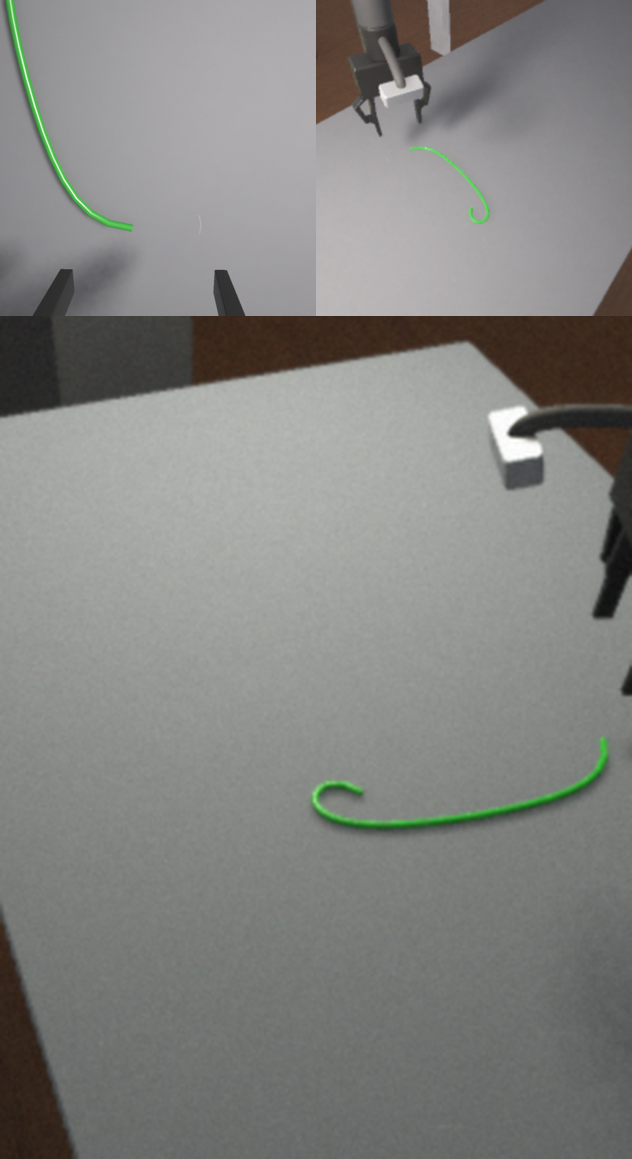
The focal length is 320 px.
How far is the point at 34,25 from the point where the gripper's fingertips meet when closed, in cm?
18.6

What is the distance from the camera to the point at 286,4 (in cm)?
22.0

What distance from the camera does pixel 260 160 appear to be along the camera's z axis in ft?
0.805

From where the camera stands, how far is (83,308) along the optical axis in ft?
0.908

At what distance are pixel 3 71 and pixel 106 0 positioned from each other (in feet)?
0.293

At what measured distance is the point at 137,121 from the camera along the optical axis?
0.239 m

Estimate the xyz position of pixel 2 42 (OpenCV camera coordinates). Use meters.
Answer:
(-0.110, -0.082, 0.227)

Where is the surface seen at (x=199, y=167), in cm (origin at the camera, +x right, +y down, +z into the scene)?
(3.3, 0.8, 24.7)

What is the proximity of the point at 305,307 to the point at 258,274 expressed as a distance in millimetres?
53

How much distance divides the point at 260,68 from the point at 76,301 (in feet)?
0.791

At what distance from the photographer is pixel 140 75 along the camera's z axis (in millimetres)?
232

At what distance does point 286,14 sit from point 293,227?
6.39 inches

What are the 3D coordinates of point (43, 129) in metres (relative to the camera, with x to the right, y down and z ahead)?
(-0.084, -0.021, 0.237)

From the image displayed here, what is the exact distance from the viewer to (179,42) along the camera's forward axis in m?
0.226

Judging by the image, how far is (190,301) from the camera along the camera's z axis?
0.274m

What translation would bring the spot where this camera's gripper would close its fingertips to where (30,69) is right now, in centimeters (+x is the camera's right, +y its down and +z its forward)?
(-8.5, -13.2, 5.7)

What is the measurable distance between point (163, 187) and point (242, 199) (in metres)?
0.064

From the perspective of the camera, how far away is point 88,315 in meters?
0.278

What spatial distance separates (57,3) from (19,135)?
0.099m

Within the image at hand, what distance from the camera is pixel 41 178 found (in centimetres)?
25.0
